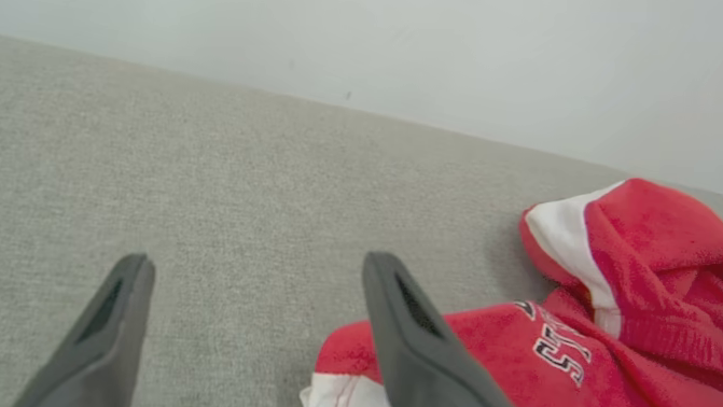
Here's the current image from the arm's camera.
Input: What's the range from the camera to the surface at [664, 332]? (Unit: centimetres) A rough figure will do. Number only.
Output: 23
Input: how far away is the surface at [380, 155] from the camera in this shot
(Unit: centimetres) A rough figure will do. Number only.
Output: 32
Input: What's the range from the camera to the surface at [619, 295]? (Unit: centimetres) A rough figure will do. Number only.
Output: 24
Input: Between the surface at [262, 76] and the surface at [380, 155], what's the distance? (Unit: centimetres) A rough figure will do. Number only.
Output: 32
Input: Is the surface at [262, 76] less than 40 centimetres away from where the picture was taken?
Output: no
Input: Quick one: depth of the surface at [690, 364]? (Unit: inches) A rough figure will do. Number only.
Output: 9
